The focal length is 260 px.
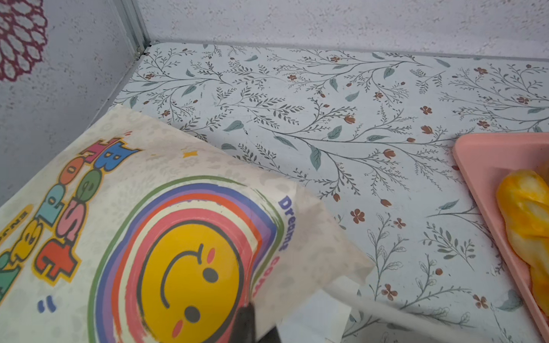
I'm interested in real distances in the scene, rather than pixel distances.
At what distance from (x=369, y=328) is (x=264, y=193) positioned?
0.190 meters

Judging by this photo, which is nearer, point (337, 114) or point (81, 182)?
point (81, 182)

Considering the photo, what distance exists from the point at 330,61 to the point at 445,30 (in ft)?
0.709

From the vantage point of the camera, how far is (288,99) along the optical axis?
1.380 feet

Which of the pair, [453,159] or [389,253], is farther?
[453,159]

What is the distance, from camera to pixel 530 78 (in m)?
0.449

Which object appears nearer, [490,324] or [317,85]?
[490,324]

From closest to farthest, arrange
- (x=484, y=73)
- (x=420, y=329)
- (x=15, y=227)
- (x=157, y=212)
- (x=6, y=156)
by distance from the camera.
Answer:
(x=157, y=212) < (x=15, y=227) < (x=420, y=329) < (x=6, y=156) < (x=484, y=73)

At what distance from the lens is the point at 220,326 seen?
10.7 centimetres

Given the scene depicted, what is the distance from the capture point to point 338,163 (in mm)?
351

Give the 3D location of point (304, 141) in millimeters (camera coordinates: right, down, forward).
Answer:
(40, -40, 372)

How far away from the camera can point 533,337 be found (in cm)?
24.7

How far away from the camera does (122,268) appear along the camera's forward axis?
125mm

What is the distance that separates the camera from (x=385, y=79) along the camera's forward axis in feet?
1.471

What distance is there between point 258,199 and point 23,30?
1.414 ft

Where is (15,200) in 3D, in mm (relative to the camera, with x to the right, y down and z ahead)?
(-195, 20, 177)

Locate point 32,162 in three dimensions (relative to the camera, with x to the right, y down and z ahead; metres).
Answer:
(-0.361, -0.012, 0.353)

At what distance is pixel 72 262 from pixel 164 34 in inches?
21.38

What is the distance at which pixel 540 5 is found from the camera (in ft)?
1.511

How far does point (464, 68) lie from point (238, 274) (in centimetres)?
52.5

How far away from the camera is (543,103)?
0.417 metres

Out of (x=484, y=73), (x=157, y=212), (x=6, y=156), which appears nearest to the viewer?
(x=157, y=212)

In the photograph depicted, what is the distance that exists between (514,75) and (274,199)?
1.730 ft
